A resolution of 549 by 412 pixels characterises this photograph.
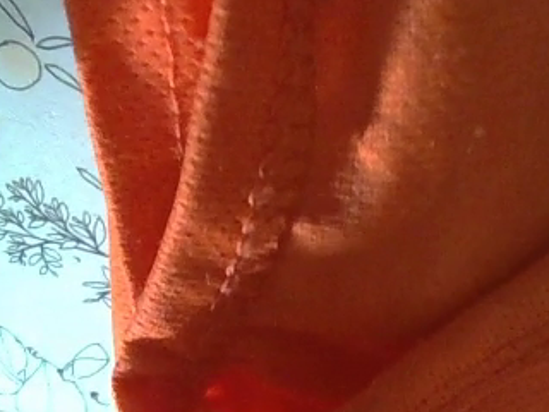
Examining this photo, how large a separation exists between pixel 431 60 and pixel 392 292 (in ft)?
0.101

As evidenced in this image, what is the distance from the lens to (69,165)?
0.117 meters

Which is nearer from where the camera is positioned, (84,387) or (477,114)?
(477,114)

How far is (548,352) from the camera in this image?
0.280 feet

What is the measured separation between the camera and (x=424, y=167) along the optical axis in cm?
8.6

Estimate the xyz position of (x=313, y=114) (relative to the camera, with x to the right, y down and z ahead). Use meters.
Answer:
(0.005, -0.012, 0.089)

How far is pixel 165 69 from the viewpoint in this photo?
96 mm

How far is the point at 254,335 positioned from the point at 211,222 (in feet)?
0.058

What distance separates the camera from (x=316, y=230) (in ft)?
0.296

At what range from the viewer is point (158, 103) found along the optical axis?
0.317ft

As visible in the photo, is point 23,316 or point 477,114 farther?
point 23,316

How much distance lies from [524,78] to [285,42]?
0.030m

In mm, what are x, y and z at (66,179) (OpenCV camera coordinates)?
(-36, -4, 118)

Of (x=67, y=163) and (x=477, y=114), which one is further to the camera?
(x=67, y=163)

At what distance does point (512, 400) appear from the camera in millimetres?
95

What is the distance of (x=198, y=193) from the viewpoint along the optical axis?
88mm

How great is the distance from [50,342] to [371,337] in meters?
0.069

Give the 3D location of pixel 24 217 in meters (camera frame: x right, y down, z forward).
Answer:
(-0.045, 0.002, 0.122)

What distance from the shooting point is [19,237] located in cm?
12.4

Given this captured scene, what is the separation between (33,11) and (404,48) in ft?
0.197
